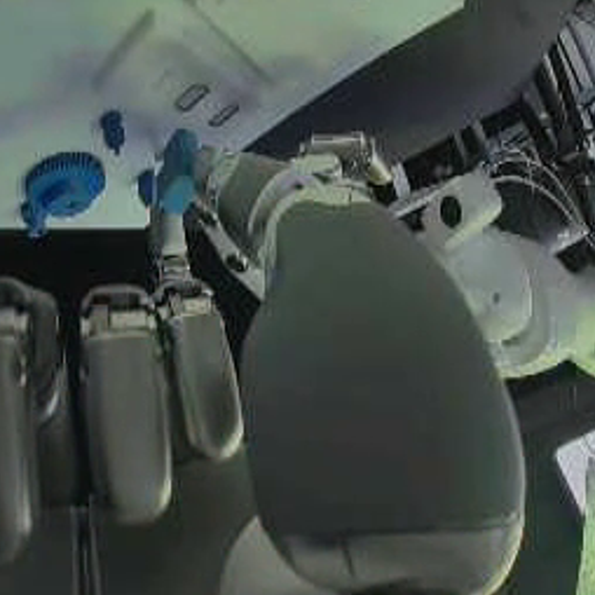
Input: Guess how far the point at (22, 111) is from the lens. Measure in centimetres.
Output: Approximately 11.7 cm
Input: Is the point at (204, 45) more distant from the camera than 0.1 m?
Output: Yes
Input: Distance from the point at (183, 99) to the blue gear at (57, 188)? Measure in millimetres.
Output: Approximately 110 mm
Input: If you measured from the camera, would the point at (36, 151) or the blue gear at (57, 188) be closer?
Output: The point at (36, 151)
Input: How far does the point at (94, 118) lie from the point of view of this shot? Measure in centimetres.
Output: Approximately 16.0 cm
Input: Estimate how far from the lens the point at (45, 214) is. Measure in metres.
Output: Approximately 0.203 m
